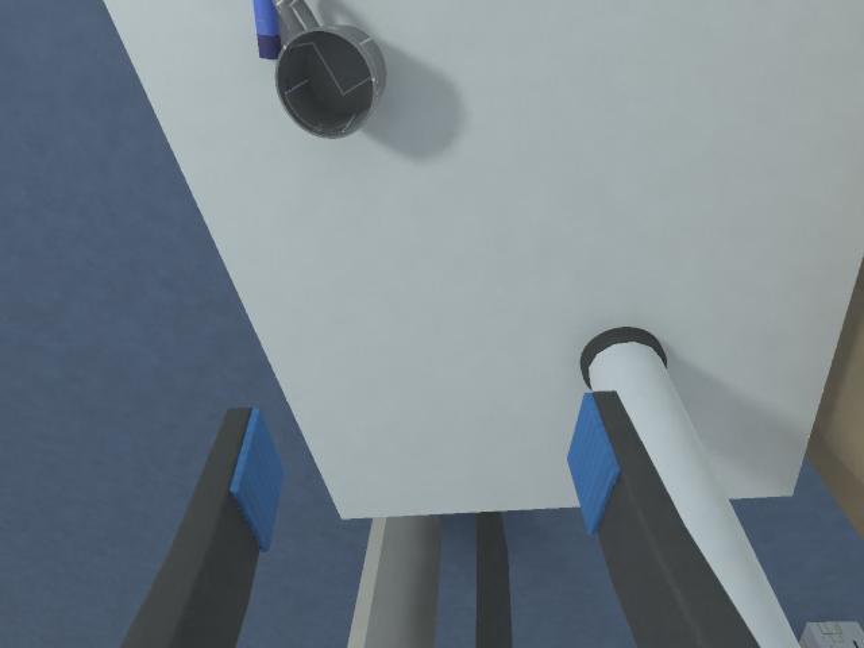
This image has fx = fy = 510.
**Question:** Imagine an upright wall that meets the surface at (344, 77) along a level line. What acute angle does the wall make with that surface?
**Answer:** 90 deg

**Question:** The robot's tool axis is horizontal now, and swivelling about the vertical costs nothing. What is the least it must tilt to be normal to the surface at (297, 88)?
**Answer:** 2 deg

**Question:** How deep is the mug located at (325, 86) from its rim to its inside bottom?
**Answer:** 7 centimetres

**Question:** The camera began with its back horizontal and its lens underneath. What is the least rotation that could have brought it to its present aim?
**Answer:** 34 deg

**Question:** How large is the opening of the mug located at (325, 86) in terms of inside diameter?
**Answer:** 7 centimetres

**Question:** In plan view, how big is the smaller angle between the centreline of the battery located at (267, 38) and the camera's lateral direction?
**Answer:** 87 deg

